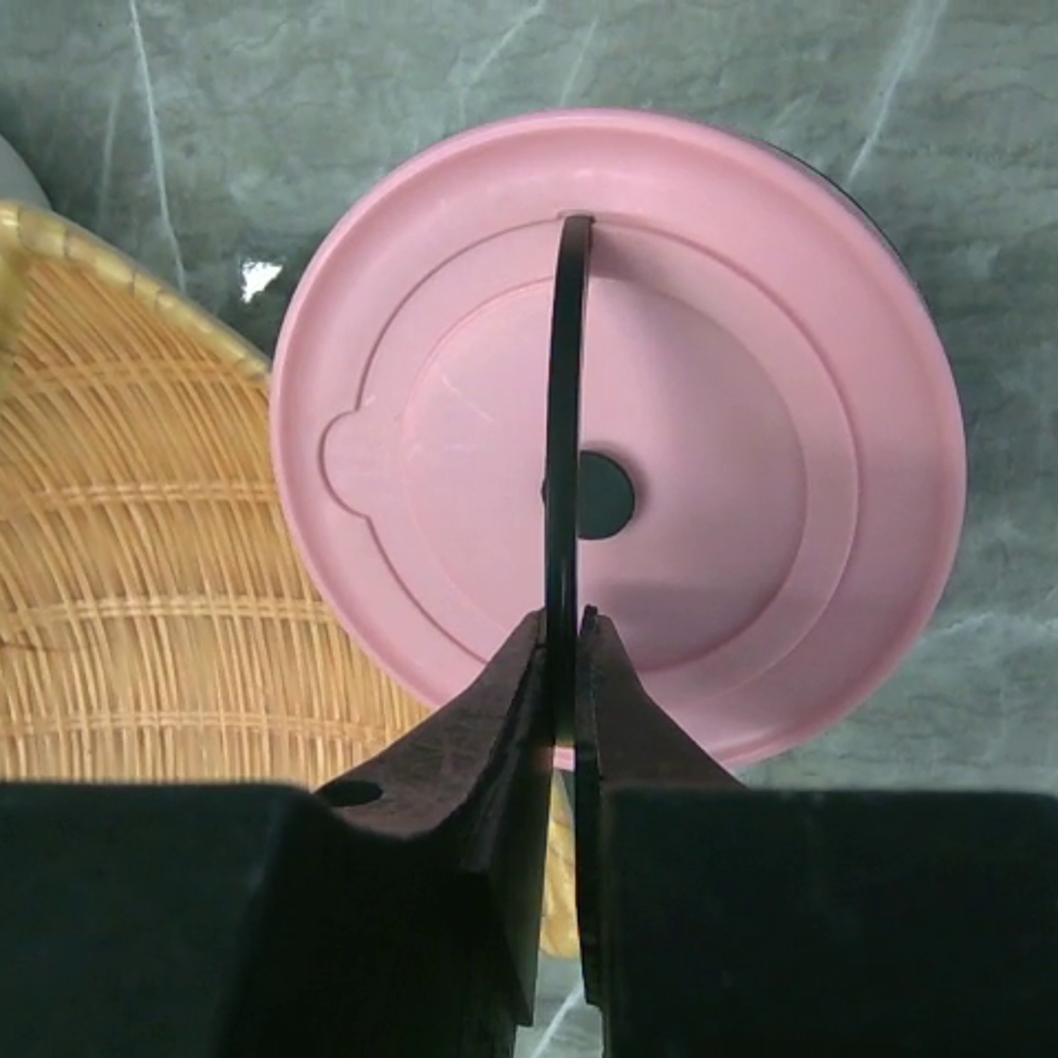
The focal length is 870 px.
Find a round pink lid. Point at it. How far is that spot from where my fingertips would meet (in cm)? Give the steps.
Where the fingertips would meet: pixel (566, 632), depth ≈ 14.9 cm
Round pink lid: pixel (770, 397), depth ≈ 14.6 cm
Ahead = object depth − fingertip depth = 14.6 − 14.9 = -0.3 cm
Right of the fingertips ≈ 3.4 cm
Down from the fingertips ≈ -4.0 cm
Straight-line distance = √(ahead² + right² + down²) = √((-0.3)² + 3.4² + (-4.0)²) = 5.3 cm
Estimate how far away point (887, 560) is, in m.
0.149
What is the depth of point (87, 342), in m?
0.216
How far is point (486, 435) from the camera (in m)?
0.159
